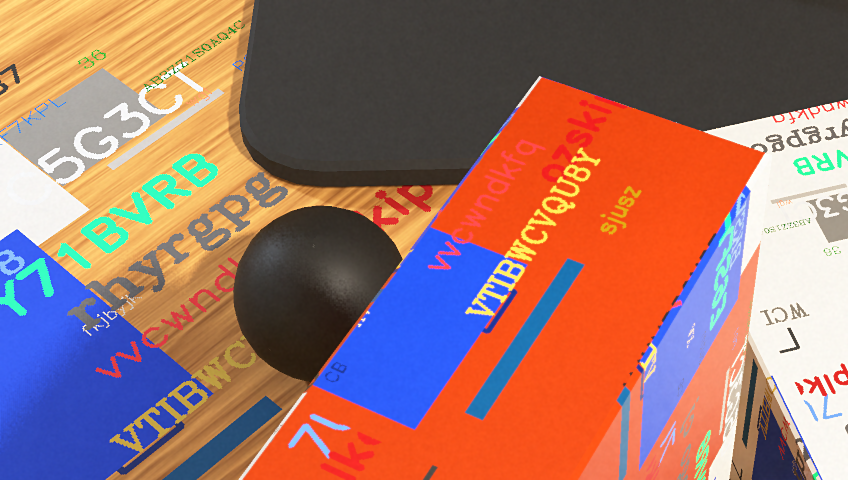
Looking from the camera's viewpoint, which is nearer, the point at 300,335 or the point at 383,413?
the point at 383,413

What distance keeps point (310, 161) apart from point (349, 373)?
0.242 meters

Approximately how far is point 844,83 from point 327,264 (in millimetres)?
163

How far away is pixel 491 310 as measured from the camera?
0.224 meters

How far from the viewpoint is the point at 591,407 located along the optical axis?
0.213 meters

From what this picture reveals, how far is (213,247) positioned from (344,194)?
39 millimetres

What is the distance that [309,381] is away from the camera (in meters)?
0.407

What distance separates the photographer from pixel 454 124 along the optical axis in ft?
1.517

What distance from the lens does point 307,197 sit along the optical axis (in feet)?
1.514

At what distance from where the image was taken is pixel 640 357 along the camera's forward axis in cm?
21.8

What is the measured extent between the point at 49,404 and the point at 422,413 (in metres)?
0.227

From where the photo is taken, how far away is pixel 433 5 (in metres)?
0.496

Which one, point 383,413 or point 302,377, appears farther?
point 302,377

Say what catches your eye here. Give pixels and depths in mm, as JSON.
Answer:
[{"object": "ball", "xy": [309, 284], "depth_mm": 389}]

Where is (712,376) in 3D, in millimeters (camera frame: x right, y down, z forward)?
(44, 21, 258)

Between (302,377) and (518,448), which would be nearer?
(518,448)

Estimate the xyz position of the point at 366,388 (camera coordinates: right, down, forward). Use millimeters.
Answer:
(-7, 19, 217)

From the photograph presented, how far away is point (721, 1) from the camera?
48.9 centimetres
